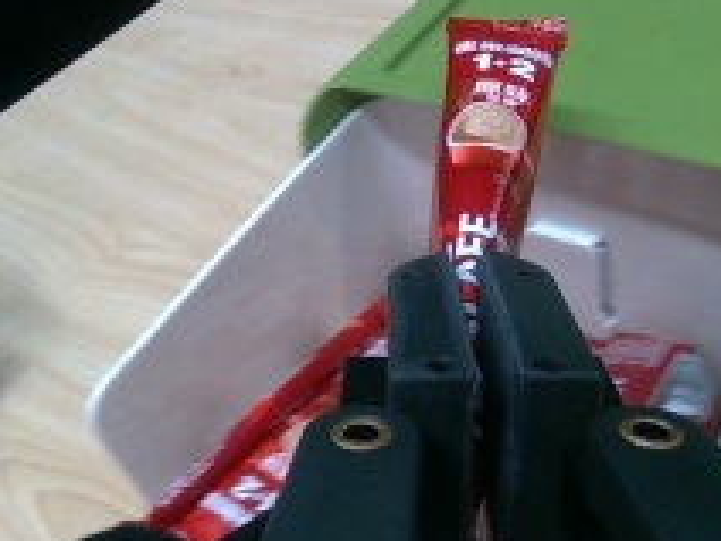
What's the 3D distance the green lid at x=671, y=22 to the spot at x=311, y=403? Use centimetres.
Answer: 15.7
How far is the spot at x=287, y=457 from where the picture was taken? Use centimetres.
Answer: 20.4
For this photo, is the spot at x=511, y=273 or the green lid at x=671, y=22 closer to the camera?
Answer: spot at x=511, y=273
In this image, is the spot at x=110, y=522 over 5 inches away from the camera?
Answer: Yep.
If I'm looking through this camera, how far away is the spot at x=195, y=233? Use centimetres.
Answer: 39.6
